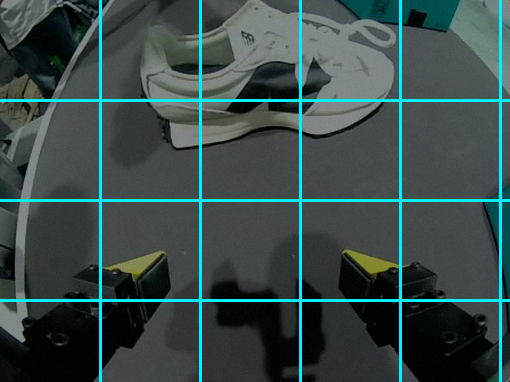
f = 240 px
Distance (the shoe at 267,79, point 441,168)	23 centimetres
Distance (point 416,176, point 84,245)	38 centimetres
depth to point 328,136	26 centimetres
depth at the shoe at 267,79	19 centimetres
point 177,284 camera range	20 centimetres
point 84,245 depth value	22 centimetres
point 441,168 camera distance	23 centimetres
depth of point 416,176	23 centimetres
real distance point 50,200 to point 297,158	33 centimetres
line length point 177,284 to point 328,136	22 centimetres
